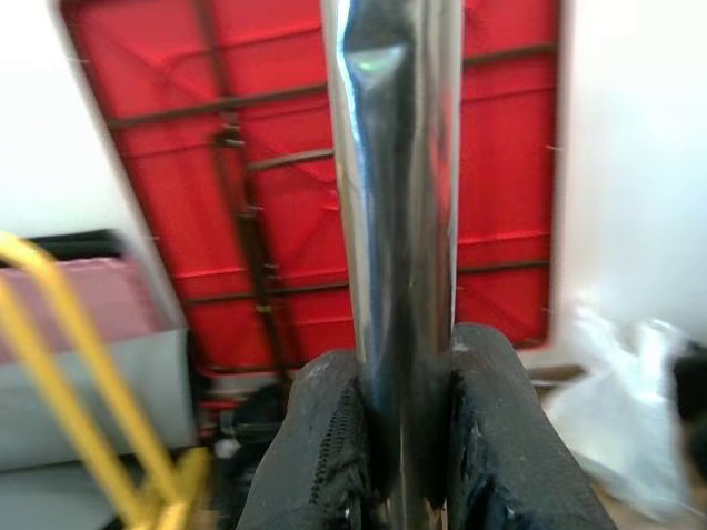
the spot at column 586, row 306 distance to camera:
105 cm
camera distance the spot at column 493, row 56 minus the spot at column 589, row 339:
-18 cm
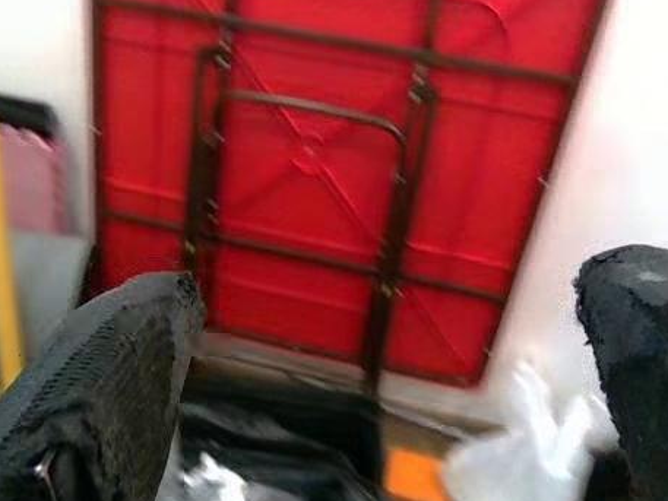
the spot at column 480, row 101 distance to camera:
102 cm
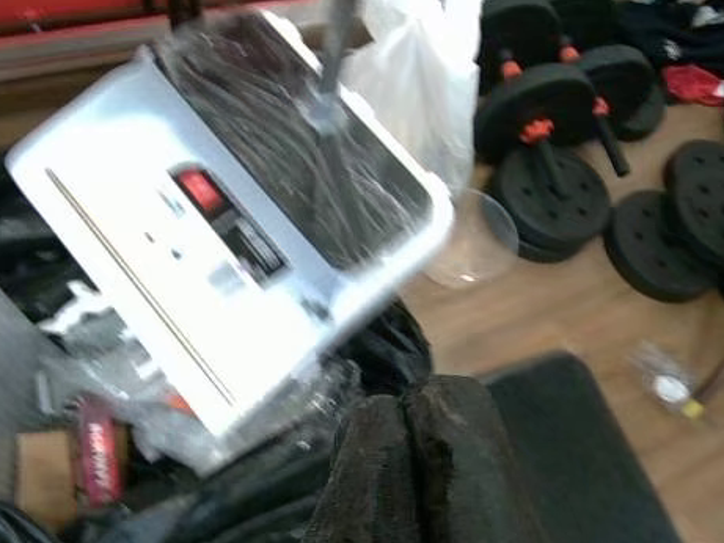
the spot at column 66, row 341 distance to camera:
61 cm
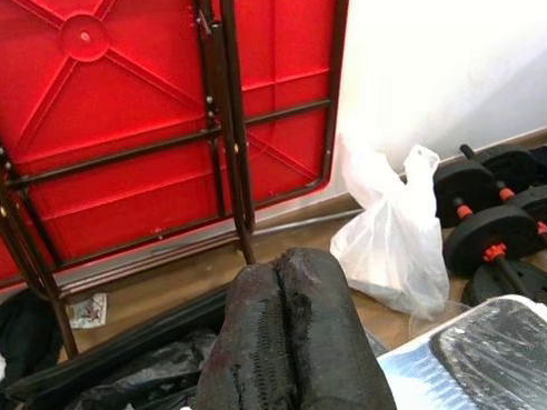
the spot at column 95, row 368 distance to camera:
63 cm
